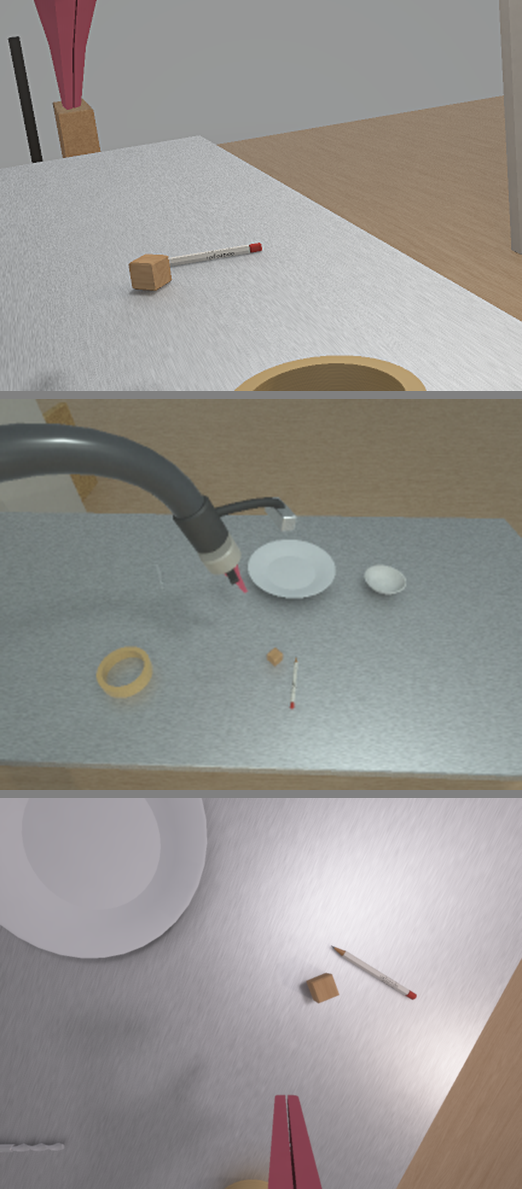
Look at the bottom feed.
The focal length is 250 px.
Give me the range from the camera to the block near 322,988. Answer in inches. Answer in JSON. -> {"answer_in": 9.7}
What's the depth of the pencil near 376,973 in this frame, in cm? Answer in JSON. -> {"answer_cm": 26.3}
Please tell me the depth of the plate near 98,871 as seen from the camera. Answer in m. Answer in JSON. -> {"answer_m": 0.237}
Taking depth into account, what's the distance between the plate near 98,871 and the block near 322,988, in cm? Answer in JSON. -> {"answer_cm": 23.9}
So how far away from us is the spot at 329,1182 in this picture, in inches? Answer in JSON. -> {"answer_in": 11.9}
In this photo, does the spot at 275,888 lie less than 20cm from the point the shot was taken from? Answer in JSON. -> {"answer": false}
